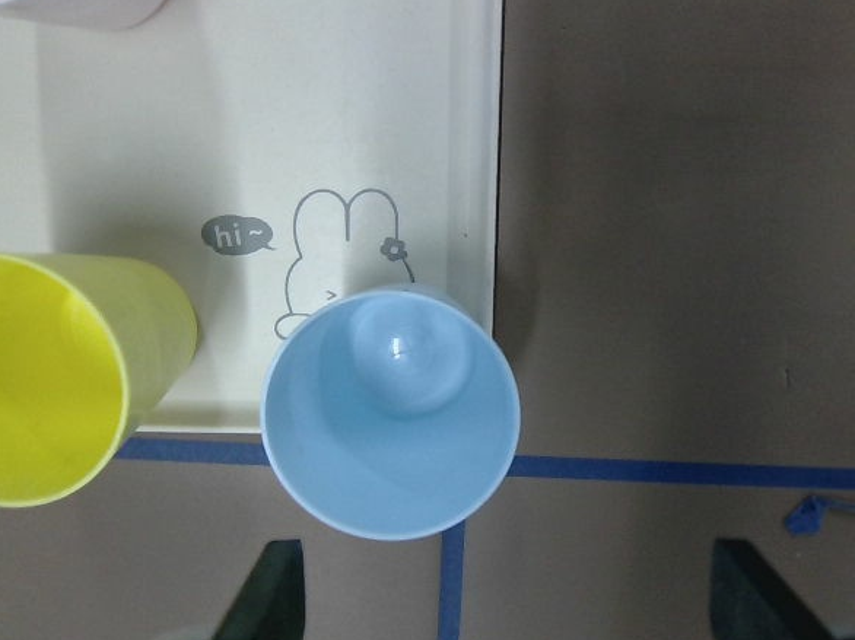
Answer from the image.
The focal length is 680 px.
Needed: the hand-frame displacement taking the fingertips to the pale blue cup at pixel (391, 400).
To get to the pale blue cup at pixel (391, 400): 1.7 in to the left, 0.3 in up and 4.9 in forward.
